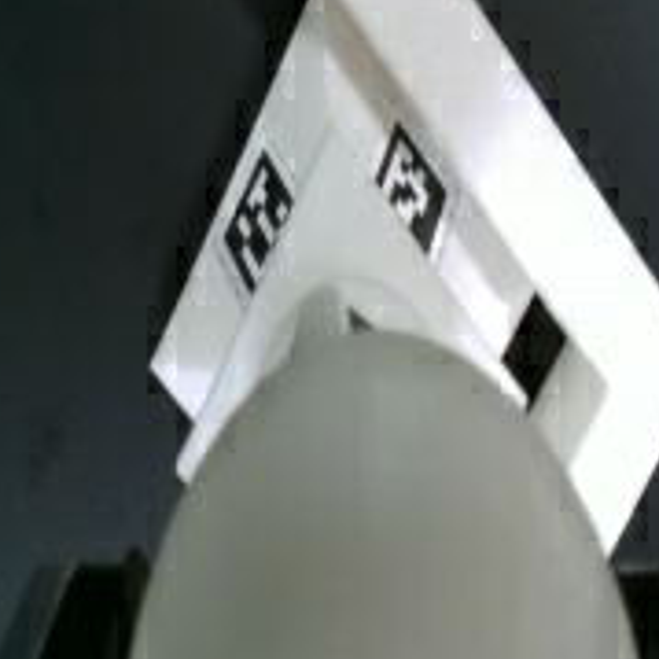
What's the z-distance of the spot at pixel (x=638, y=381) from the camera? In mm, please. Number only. 165
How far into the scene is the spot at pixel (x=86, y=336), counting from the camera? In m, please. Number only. 0.191
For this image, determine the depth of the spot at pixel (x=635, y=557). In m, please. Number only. 0.204
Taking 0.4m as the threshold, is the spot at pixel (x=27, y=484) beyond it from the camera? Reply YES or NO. NO.
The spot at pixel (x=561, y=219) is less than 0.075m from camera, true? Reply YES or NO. NO.
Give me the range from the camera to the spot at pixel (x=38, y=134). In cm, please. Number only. 18.2
